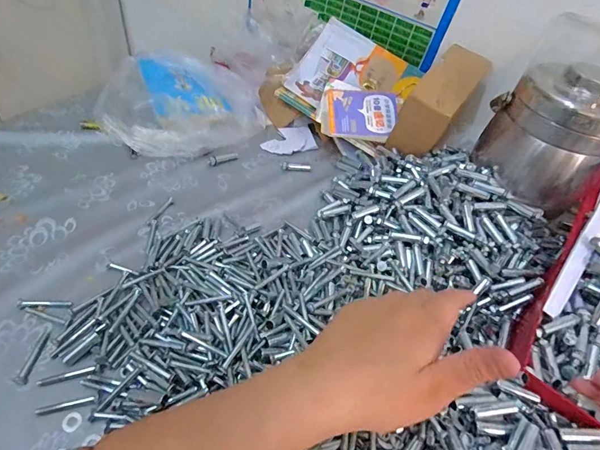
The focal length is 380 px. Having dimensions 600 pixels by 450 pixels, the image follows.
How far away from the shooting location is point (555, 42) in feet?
2.12

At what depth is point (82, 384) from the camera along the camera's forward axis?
0.37 metres

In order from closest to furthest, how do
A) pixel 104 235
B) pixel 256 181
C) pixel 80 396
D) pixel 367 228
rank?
1. pixel 80 396
2. pixel 104 235
3. pixel 367 228
4. pixel 256 181

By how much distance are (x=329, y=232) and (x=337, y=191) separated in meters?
0.09

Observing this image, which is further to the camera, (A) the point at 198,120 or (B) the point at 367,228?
(A) the point at 198,120

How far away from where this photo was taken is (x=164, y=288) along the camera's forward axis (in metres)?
0.44

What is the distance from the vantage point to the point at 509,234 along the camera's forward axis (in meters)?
0.52

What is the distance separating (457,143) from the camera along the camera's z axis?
2.191 feet

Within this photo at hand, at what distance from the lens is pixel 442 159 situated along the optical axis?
611 millimetres

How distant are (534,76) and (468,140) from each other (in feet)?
0.47

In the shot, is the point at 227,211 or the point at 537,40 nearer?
the point at 227,211

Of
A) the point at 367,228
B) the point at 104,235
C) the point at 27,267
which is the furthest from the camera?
the point at 367,228

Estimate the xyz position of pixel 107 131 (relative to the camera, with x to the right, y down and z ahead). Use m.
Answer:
(-0.326, -0.159, 0.620)

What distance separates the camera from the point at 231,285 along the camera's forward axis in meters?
0.45

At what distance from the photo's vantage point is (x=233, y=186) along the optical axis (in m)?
0.61

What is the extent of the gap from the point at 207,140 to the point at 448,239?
40.3cm

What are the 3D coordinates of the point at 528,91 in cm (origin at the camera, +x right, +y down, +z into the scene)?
(30.6, -18.1, 52.8)

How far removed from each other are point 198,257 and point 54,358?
184 mm

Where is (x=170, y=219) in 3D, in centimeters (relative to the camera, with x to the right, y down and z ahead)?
(-18.5, -0.8, 53.1)

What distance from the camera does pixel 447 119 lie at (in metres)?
0.58

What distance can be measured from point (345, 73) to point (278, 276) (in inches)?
18.34

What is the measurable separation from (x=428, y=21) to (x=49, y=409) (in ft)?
2.65

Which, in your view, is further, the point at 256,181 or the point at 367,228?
the point at 256,181
